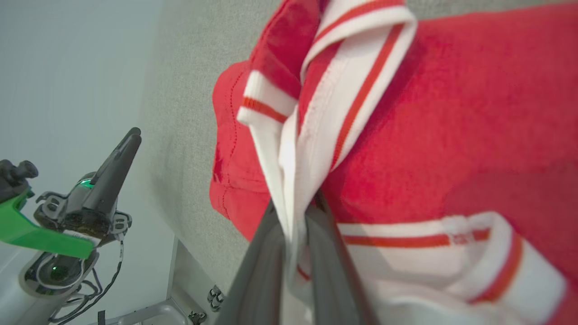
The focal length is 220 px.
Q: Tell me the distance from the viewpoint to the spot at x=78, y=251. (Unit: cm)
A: 22.0 cm.
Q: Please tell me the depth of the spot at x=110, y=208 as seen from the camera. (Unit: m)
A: 0.239 m.
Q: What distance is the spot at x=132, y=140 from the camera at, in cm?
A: 26.8 cm.
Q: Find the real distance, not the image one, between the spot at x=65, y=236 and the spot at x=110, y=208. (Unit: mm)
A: 45 mm.
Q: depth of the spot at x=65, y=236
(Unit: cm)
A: 21.1 cm.
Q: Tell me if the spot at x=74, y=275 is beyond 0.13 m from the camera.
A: Yes.
